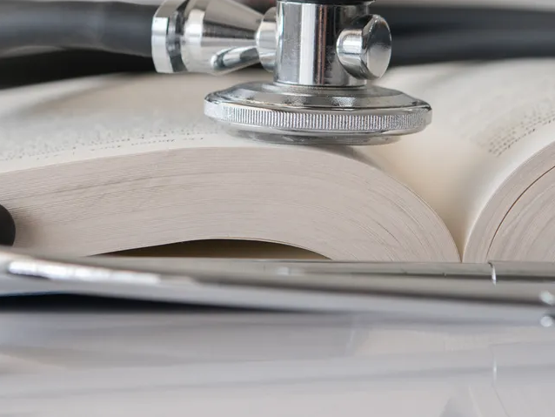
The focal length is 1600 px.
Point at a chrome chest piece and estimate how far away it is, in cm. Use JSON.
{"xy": [296, 54], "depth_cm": 29.9}
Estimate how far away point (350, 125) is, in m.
0.289
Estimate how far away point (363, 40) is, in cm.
29.1
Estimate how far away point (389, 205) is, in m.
0.291
